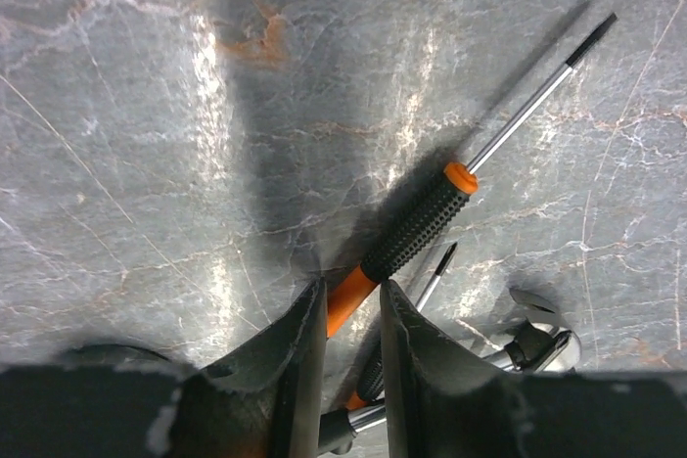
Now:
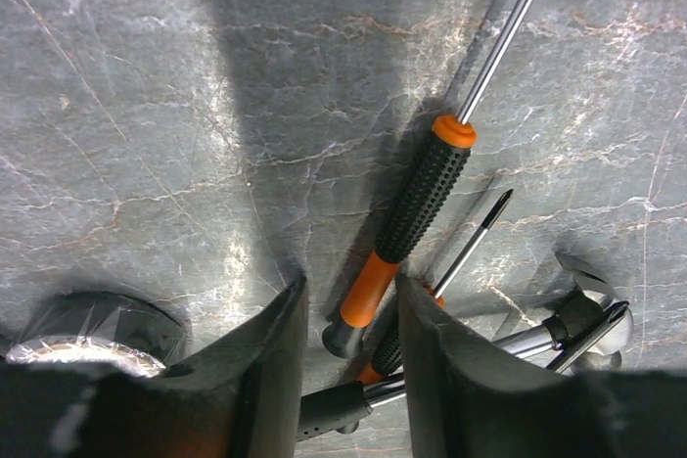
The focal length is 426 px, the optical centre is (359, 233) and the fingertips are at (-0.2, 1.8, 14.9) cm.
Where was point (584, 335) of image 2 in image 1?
[539, 358]
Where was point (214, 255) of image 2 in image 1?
[210, 309]
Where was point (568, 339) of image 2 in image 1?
[525, 361]
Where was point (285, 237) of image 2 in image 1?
[272, 291]
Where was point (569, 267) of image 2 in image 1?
[520, 301]
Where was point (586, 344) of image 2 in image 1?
[541, 366]
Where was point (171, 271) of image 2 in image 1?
[172, 324]
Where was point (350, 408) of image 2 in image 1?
[338, 434]
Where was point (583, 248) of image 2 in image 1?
[533, 283]
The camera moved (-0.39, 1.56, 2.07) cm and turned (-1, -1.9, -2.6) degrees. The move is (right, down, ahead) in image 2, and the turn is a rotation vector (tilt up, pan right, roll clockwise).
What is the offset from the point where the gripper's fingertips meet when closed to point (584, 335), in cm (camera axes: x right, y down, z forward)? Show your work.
In image 1: (539, 358)
Lens distortion: small
Corrected for the turn = (539, 358) rotated by (1, 1.9, 2.6) degrees = (549, 360)
Parallax in x = 549 - 584 = -35 px
Pixels from centre = 549 - 359 = 190 px
Depth = (focal length × move right - pixels from centre × move ahead) / parallax = (426 × (-0.39) - 190 × 2.07) / (-35) = (-166.14 - 393.3) / (-35) = -559.44 / (-35) = 16.0 cm
Right of the camera ≈ 8.6 cm
Down from the camera ≈ 3.9 cm
Offset = (right, down, depth) - fingertips = (8.6, 3.9, 16.0) - (-0.2, 1.8, 14.9) = (8.8, 2.1, 1.1) cm
Between the fingers? no
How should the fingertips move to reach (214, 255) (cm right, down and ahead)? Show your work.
In image 1: (210, 309)
Lens distortion: small
Corrected for the turn = (210, 309) rotated by (1, 1.9, 2.6) degrees = (223, 294)
Parallax in y = 294 - 255 = 39 px
Pixels from centre = 294 - 233 = 61 px
Depth = (focal length × move down - pixels from centre × move ahead) / parallax = (426 × 1.56 - 61 × 2.07) / 39 = (664.56 - 126.27) / 39 = 538.29 / 39 = 13.8 cm
Right of the camera = (x - centre x) × depth / focal length = (214 - 359) × 13.8 / 426 = -4.7 cm
Down from the camera = (y - centre y) × depth / focal length = (255 - 233) × 13.8 / 426 = 0.7 cm
Offset = (right, down, depth) - fingertips = (-4.7, 0.7, 13.8) - (-0.2, 1.8, 14.9) = (-4.5, -1.1, -1.1) cm
Between the fingers? maybe
